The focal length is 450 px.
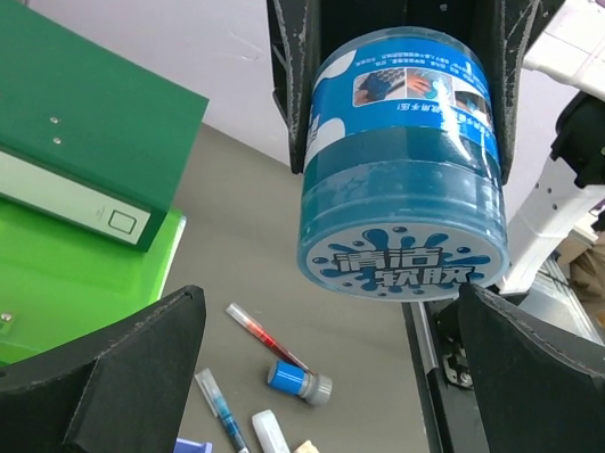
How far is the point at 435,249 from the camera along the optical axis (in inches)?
4.79

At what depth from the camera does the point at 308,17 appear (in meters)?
0.16

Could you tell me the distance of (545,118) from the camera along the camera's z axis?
0.82 metres

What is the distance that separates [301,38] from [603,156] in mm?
398

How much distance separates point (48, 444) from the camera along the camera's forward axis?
0.07 metres

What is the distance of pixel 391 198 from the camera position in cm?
11.2

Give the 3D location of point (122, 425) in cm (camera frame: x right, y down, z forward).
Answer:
(-3.8, 4.2, 9.4)

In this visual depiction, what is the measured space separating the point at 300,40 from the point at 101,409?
13.0 cm

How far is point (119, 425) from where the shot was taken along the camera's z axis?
0.303ft

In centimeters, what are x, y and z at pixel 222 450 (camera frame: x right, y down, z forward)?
(-7.1, 20.0, 39.4)

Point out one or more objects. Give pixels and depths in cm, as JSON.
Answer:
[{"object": "blue jar", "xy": [407, 180], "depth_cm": 11.3}]

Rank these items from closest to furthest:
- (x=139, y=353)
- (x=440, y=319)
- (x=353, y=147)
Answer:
1. (x=139, y=353)
2. (x=353, y=147)
3. (x=440, y=319)

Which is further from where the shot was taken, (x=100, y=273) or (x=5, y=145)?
(x=100, y=273)

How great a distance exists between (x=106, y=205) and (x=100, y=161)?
0.04 meters

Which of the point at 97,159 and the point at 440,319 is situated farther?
the point at 440,319

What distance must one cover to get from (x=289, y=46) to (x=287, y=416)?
0.39 m

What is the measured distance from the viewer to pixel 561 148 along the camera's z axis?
46.8cm

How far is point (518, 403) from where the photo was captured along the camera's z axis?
0.10 m
